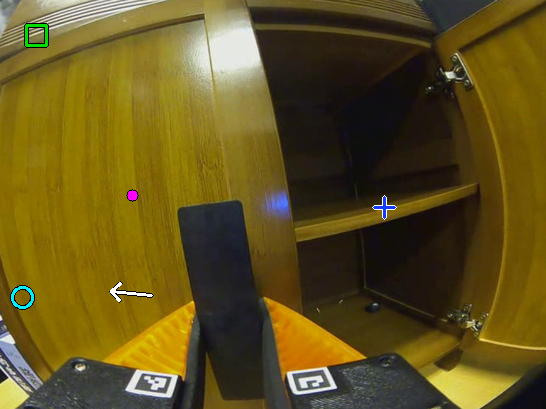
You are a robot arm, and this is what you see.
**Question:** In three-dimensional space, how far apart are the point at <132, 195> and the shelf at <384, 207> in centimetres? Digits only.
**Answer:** 21.7

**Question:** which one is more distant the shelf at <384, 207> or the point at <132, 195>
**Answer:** shelf at <384, 207>

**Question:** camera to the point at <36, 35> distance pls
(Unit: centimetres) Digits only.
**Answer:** 13.2

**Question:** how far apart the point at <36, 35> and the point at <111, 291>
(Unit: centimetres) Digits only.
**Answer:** 28.3

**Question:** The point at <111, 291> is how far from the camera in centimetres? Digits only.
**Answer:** 16.1

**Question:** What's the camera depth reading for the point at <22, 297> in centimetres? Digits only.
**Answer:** 14.3

